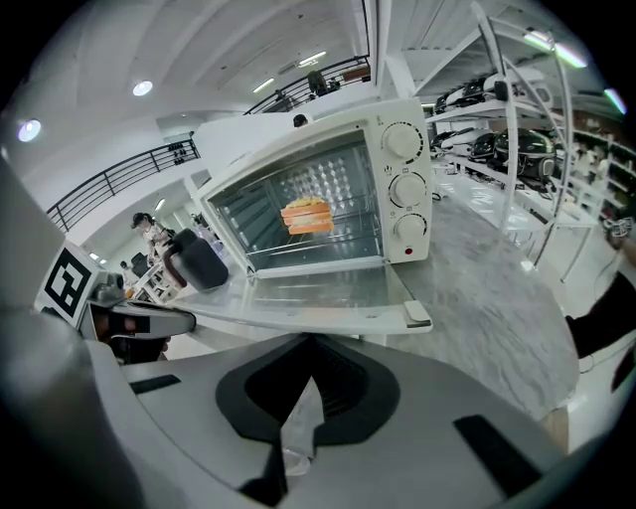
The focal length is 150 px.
Query: Please determine whether the door @ (x=318, y=298) is closer to the camera than the surface at (x=280, y=233). (yes/no)
Result: Yes.
Query: How much depth separates the surface at (x=306, y=206) from the surface at (x=435, y=209)? I need it in centimetres. Digits only.
Result: 10.5
Query: Estimate depth: the surface at (x=388, y=177). I need it in centimetres. Digits only.
Result: 17.3
Query: Which is farther away in this picture, the surface at (x=439, y=306) or the surface at (x=303, y=130)?
Result: surface at (x=439, y=306)
Query: From the camera, how far is the surface at (x=186, y=260)? I need it in centimetres. Digits only.
Result: 36.5
Query: The door @ (x=318, y=298) is how far from the surface at (x=439, y=306)? I need it in centimetres. Digits only.
Result: 20.8
